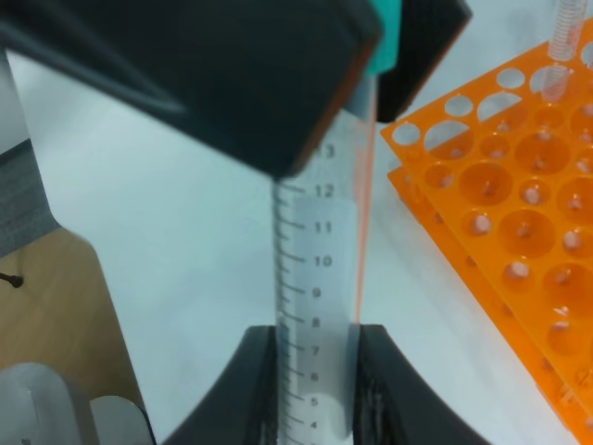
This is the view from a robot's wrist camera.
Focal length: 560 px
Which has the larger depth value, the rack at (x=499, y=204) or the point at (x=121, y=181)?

the point at (x=121, y=181)

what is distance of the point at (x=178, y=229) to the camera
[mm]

about 398 mm

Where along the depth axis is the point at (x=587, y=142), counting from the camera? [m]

about 0.323 m

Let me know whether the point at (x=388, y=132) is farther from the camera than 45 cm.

no

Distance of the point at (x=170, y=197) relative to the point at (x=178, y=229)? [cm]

about 2.9 cm

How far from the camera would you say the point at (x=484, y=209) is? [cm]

about 30.8 cm

